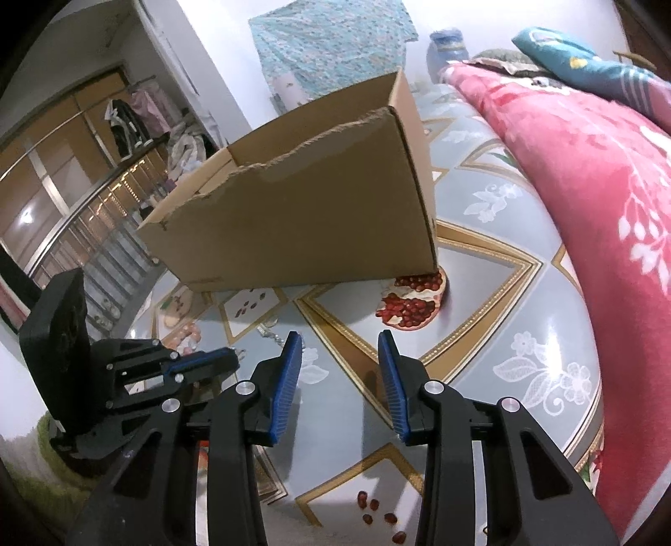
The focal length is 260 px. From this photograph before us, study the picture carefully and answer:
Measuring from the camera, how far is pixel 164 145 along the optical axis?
1.915m

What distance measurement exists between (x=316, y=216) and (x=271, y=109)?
83.95 inches

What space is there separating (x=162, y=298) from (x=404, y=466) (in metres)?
0.380

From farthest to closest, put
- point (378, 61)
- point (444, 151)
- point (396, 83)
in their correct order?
point (378, 61) > point (444, 151) > point (396, 83)

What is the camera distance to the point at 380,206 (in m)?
0.129

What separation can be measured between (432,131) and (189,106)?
6.511ft

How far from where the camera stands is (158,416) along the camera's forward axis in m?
0.052

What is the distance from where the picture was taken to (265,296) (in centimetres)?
21.8

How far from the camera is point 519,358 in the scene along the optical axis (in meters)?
0.100

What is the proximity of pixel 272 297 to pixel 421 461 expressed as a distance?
16.8cm

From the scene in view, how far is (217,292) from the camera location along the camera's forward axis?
26.0cm

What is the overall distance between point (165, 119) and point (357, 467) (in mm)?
2685

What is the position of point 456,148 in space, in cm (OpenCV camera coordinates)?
(12.6, -14.2, 24.1)

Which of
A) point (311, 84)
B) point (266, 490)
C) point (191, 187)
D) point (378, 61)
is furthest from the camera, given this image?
point (311, 84)

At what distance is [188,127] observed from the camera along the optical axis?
62.36 inches

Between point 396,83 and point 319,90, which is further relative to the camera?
point 319,90

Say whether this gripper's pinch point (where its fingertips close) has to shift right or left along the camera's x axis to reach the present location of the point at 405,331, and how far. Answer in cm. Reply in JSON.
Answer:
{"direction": "right", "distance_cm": 3.5}

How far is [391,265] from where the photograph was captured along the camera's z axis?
164 millimetres

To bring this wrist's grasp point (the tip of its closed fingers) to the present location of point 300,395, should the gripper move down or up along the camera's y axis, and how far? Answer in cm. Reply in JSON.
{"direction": "down", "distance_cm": 3.4}

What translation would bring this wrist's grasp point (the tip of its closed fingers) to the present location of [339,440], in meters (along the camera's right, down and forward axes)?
(-0.003, 0.049, -0.013)

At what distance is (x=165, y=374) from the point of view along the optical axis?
5.40 inches

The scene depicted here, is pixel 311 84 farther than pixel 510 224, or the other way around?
pixel 311 84

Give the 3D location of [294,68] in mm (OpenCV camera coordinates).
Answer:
(-391, -1677, 1554)

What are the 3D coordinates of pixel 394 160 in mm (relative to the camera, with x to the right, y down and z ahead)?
(23, -53, 107)

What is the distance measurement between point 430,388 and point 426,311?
0.080m

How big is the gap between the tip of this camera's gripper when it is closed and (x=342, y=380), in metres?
0.025
